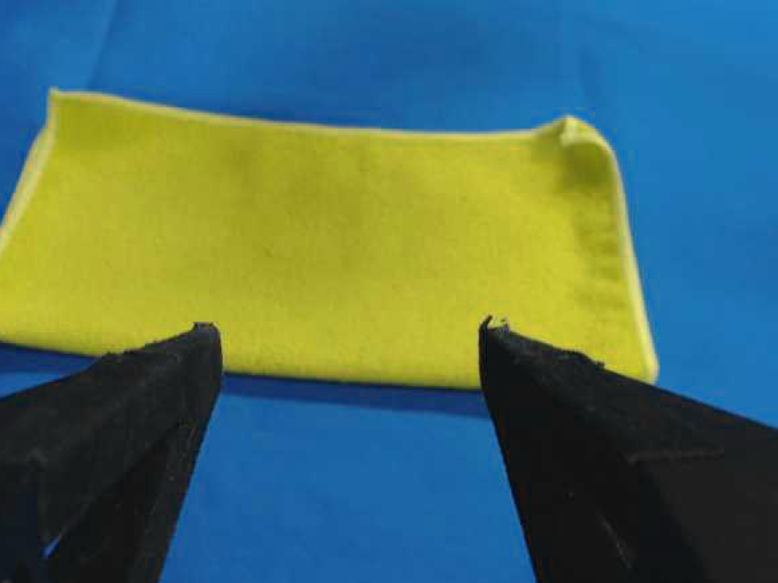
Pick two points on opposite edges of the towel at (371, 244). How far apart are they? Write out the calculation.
True size ≈ 28.3 cm
Edge pixels: (1, 225), (634, 258)
Size in the image = √((634 - 1)² + (258 - 225)²) = 634 px
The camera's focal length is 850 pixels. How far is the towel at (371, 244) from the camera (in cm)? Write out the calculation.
Depth = focal length · true size / size in the image = 850 · 28.3 / 634 = 37.9 cm
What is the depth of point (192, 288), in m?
0.36
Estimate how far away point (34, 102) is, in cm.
44.4
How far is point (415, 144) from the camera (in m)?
0.42
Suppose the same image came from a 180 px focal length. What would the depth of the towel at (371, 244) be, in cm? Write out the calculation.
Depth = focal length · true size / size in the image = 180 · 28.3 / 634 = 8.0 cm
